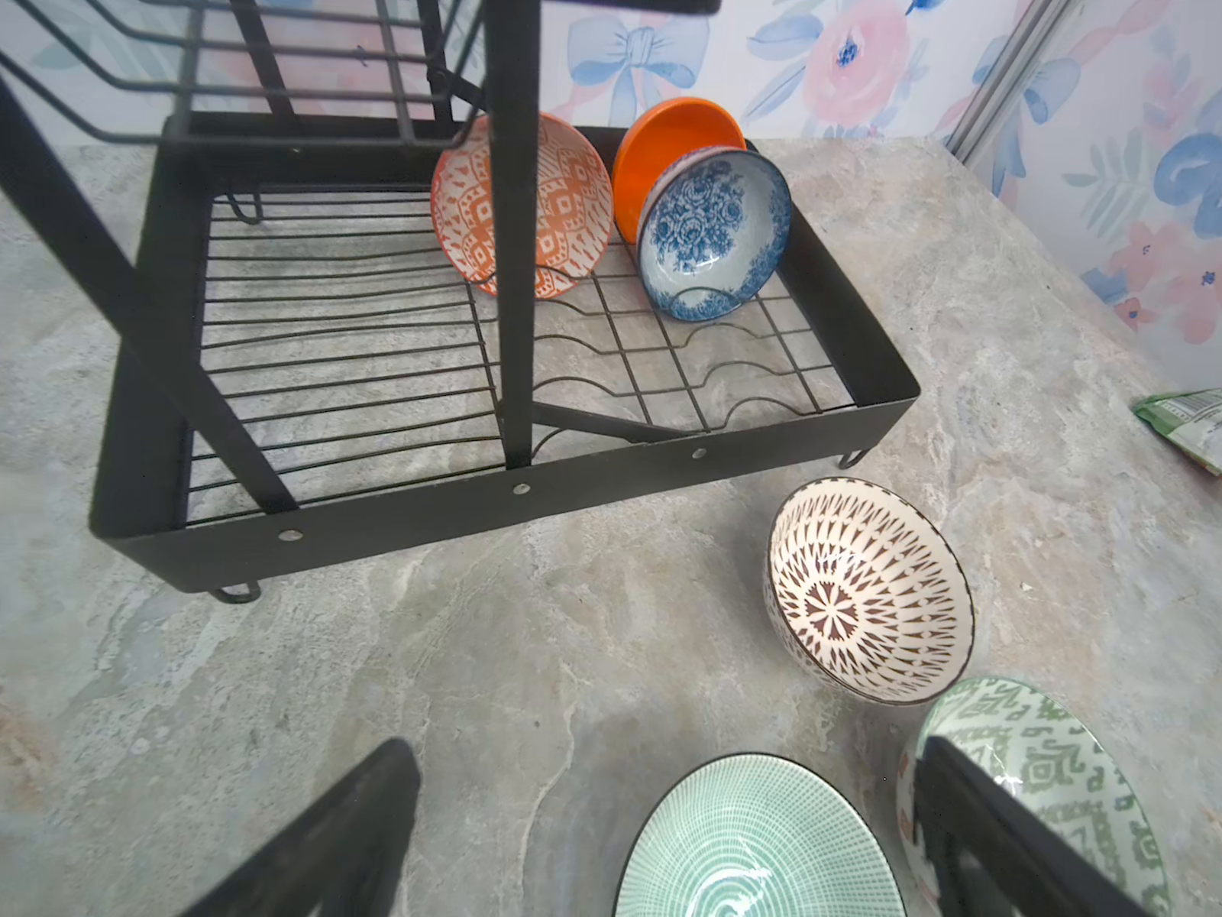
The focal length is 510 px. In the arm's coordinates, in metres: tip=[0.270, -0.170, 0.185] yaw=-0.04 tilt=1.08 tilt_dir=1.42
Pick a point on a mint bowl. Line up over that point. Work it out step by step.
Mint bowl: pixel (754, 840)
Where the gripper would land: (585, 815)
Gap right in the image ≈ 0.075 m
Gap up in the image ≈ -0.010 m
Image right, in the arm's axes = (cos(yaw), sin(yaw)) = (cos(-0.04), sin(-0.04)) = (0.999, -0.040)
Image up, in the arm's axes = (-sin(yaw), cos(yaw)) = (0.040, 0.999)
Move = gap right * image right + gap up * image up = 0.075 * (0.999, -0.040) + (-0.010) * (0.040, 0.999) = (0.075, -0.013) m
Target = tip + move = (0.270, -0.170) + (0.075, -0.013) = (0.345, -0.183) m
Length of the move = sqrt(0.075^2 + (-0.013)^2) = 0.076 m
Lined up before moving (within 0.02 m)? 0.076 >= 0.02, so no
